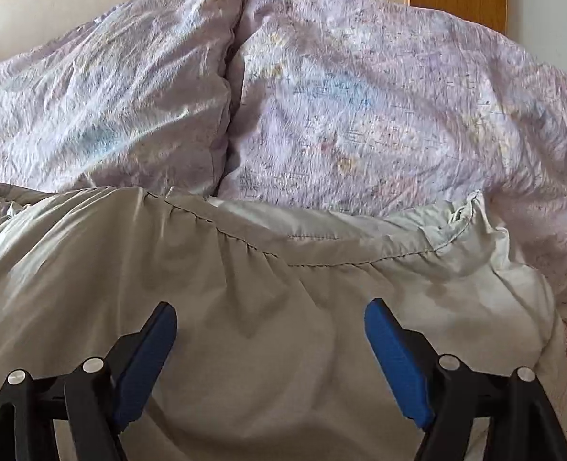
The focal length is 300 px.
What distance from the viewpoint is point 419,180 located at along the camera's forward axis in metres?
0.24

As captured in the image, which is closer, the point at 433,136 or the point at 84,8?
the point at 433,136

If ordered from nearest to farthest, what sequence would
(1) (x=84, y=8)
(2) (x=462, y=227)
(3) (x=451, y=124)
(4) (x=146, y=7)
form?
(2) (x=462, y=227) → (3) (x=451, y=124) → (4) (x=146, y=7) → (1) (x=84, y=8)

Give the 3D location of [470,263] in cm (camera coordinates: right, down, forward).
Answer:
(12.9, 2.3, 17.2)

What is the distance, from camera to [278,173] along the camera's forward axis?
27.3cm

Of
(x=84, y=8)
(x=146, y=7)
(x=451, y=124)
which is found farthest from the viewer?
(x=84, y=8)

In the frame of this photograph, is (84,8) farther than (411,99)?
Yes

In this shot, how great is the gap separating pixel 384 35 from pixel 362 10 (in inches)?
1.57

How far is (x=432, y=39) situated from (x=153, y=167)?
31.5 centimetres

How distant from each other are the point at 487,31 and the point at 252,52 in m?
0.28

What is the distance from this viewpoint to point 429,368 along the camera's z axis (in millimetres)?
73

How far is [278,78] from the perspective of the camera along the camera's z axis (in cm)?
25.8

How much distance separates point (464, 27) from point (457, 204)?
0.21 metres

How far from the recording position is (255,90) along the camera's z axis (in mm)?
274

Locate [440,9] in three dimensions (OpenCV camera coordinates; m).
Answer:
(0.217, -0.295, 0.270)

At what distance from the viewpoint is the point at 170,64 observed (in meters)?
0.25

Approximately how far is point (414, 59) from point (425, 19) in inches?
2.48

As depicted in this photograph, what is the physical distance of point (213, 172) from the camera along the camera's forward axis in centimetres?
29.5

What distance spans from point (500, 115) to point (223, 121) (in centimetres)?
28.2

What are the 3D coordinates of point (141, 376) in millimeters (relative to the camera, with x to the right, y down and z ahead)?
(-44, 46, 76)

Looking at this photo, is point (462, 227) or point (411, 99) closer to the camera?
point (462, 227)

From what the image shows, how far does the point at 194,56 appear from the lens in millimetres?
250

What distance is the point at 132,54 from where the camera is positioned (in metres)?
0.25
